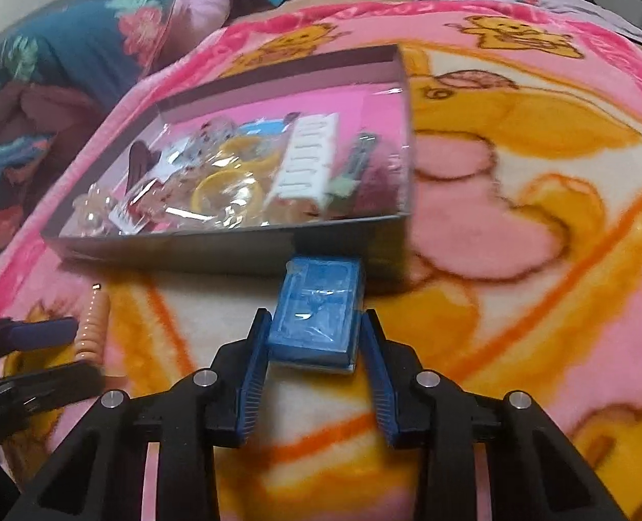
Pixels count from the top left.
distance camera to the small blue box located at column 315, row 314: 108 mm
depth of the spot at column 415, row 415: 71 mm
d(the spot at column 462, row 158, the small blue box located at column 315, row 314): 142 mm
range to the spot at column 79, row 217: 216 mm
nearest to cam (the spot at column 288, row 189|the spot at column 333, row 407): the spot at column 333, row 407
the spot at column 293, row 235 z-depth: 122 mm
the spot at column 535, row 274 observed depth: 121 mm
